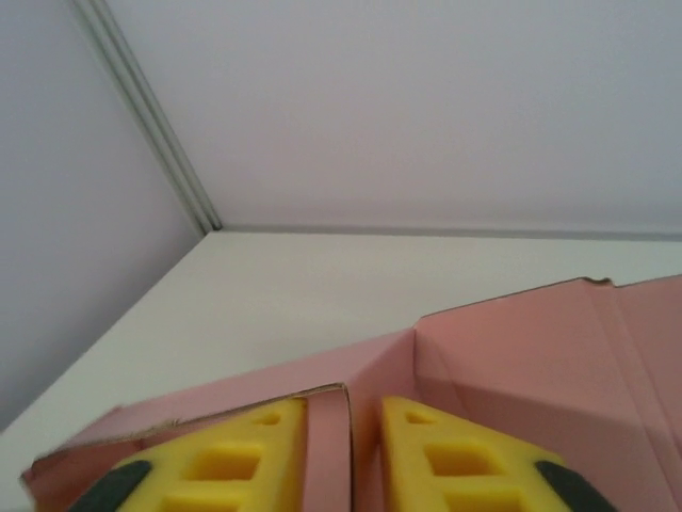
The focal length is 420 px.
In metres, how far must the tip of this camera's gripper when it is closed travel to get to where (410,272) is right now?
0.415

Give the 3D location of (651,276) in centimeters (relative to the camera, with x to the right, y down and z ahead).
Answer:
(29.4, 2.0, 39.3)

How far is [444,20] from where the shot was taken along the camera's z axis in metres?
0.406

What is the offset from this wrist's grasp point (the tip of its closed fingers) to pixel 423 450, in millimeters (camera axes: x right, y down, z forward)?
(12, -4, -26)

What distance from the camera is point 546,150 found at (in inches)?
17.81

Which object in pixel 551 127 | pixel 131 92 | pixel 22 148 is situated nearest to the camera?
pixel 551 127

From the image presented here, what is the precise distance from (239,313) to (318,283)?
0.108 m

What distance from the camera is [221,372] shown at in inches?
18.03

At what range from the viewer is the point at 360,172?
57.6 cm

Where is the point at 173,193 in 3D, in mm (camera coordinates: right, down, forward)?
(-285, -104, 696)

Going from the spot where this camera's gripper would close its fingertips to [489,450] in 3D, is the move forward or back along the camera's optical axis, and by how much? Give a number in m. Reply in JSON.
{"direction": "back", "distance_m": 0.024}

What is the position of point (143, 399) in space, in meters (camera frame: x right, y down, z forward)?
(-0.222, 0.160, 0.460)

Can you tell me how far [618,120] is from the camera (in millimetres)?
403

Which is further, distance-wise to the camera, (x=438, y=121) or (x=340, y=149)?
(x=340, y=149)

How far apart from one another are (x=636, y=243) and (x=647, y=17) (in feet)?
0.699

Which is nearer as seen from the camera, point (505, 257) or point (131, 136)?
point (505, 257)

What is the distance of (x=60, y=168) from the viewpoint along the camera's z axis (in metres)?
0.549

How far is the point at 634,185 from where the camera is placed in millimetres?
438

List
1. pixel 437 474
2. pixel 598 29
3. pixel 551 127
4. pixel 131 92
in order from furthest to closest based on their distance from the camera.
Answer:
1. pixel 131 92
2. pixel 551 127
3. pixel 598 29
4. pixel 437 474

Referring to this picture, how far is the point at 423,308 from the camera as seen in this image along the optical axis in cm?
44.6

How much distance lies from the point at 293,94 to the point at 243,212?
26.7cm

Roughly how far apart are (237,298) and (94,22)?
0.420 meters

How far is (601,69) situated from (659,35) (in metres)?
0.045

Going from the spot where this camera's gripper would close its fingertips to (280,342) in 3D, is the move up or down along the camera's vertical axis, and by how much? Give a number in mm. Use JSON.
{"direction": "down", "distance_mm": 62}

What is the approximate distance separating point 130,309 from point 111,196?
0.555 feet

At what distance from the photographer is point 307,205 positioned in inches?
26.07

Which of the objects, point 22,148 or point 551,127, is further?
point 22,148
